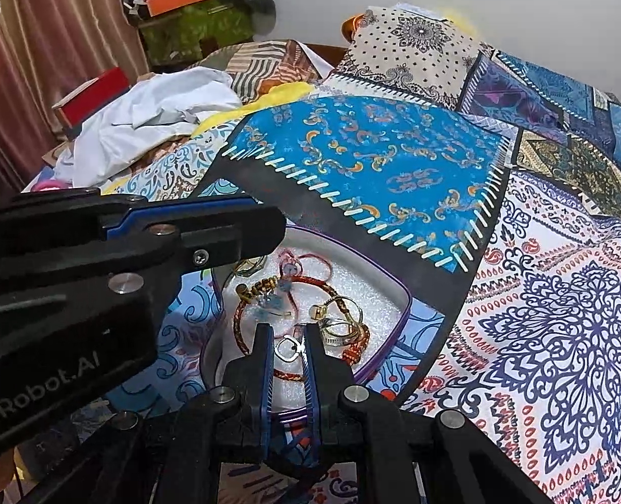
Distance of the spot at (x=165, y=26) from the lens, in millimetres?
~1071 millimeters.
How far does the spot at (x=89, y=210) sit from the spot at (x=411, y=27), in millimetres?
~585 millimeters.
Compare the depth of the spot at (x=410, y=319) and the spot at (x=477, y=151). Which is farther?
The spot at (x=477, y=151).
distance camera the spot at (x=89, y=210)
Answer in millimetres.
~83 millimeters.
